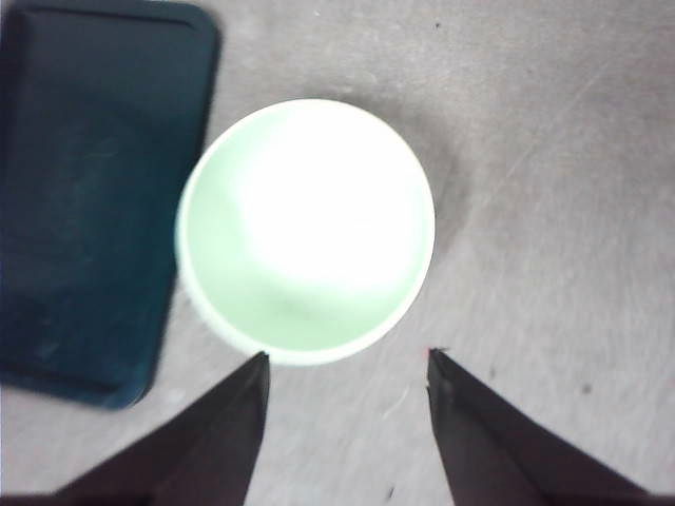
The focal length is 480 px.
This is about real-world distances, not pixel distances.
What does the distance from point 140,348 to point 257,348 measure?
0.340ft

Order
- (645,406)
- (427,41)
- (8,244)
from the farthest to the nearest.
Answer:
(8,244) > (427,41) > (645,406)

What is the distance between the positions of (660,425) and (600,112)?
18.4 centimetres

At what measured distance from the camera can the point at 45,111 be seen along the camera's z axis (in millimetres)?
327

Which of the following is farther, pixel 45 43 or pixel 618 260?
pixel 45 43

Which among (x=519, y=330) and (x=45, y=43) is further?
(x=45, y=43)

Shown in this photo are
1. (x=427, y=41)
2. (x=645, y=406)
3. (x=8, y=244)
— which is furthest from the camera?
(x=8, y=244)

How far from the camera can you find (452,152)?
29.5cm

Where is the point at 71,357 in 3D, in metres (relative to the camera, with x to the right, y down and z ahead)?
(-0.179, 0.069, 0.312)

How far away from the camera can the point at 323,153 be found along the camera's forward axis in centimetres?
30.3

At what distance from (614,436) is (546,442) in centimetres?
23.9

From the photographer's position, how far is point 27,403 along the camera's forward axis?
31.8 cm

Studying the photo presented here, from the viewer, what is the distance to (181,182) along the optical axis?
31.1 cm

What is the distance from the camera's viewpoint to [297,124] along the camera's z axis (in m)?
0.276

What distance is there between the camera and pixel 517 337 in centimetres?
28.4

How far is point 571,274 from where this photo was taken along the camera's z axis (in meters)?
0.282

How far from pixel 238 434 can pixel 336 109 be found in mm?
196

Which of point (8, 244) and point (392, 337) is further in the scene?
point (8, 244)

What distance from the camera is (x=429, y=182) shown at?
0.297m

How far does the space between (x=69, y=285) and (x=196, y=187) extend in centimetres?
12.9

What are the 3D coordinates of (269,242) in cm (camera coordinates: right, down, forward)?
(-5.0, -0.6, 30.8)

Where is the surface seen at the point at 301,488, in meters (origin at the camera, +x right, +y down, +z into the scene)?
(-0.028, 0.145, 0.294)

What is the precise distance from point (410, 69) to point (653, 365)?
0.744 feet
